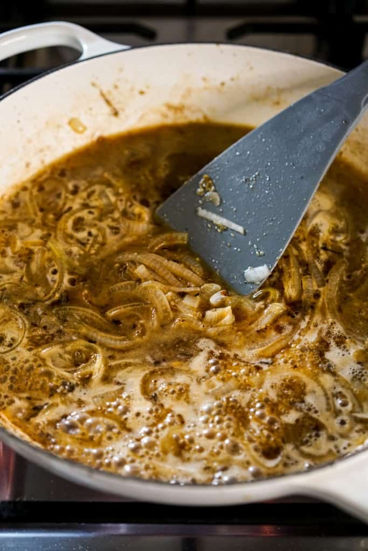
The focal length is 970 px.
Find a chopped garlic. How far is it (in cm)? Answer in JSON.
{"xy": [220, 220], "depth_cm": 52.1}
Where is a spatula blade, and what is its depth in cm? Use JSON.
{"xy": [259, 189], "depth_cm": 52.3}
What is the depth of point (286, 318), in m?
0.479
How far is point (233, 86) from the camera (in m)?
0.573
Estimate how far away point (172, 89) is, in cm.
57.7
